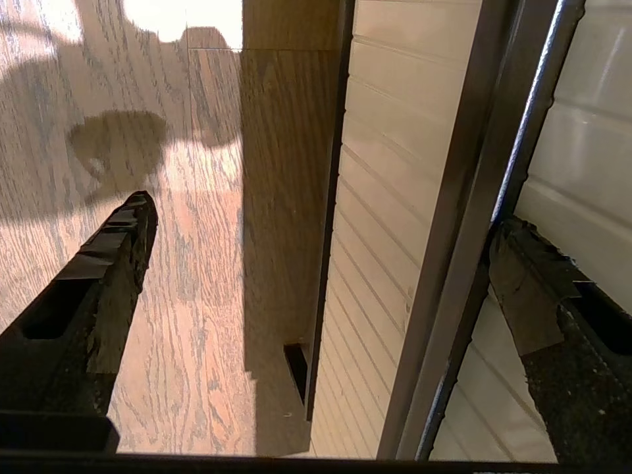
Estimate the real-world distance between the spot at (249, 155) and the spot at (209, 318).
1: 19.0cm 2: 13.5cm
Answer:
1: 19.0cm
What's the depth of the spot at (279, 215) in this frame?
1: 42.2cm 2: 23.0cm
Answer:
1: 42.2cm
From where the camera is, is the spot at (249, 155) the more distant one compared to the spot at (209, 318)?
1: No 2: Yes
Answer:
1: No
What's the camera's distance to the spot at (175, 115)?
1: 66.7cm 2: 34.3cm
Answer:
2: 34.3cm
Could you check if the spot at (239, 303) is closer to the camera than 19cm?
1: Yes 2: No
Answer:
2: No
